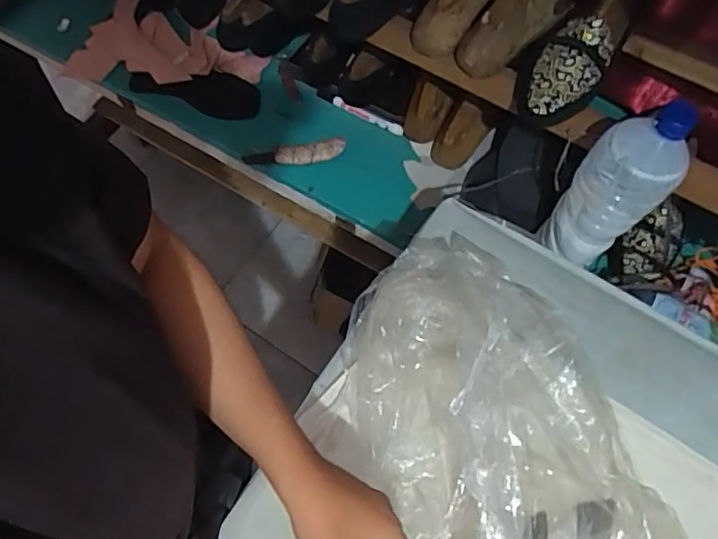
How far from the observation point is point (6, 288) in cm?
20.6

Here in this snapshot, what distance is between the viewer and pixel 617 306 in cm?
64.4

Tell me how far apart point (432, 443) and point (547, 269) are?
8.99 inches

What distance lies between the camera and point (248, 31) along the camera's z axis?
948 mm

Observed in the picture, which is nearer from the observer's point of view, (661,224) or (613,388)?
(613,388)

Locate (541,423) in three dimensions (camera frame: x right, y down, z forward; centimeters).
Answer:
(17.4, 14.7, 57.4)

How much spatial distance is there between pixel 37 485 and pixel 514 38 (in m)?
0.620

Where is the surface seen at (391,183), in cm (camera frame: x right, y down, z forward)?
(4.7, -12.4, 85.4)

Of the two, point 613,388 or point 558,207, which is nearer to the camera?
point 613,388

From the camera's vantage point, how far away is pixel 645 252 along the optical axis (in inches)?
31.47

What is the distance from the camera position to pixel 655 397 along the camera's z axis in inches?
23.68

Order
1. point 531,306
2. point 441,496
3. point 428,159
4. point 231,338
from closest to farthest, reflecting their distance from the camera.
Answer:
point 231,338
point 441,496
point 531,306
point 428,159

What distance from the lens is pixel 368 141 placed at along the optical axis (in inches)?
34.52

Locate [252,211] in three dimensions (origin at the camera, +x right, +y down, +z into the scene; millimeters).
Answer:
(-274, -148, 1506)

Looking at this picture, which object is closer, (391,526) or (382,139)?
(391,526)

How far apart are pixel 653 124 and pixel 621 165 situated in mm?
46

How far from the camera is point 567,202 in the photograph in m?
0.680

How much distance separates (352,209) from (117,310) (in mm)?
599

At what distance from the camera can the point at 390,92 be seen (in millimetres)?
890

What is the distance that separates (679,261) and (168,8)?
0.852 meters

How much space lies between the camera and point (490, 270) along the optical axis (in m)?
0.622

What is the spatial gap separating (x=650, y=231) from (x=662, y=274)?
0.197 ft

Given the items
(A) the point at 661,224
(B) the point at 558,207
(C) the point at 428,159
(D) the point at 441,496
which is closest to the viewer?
(D) the point at 441,496
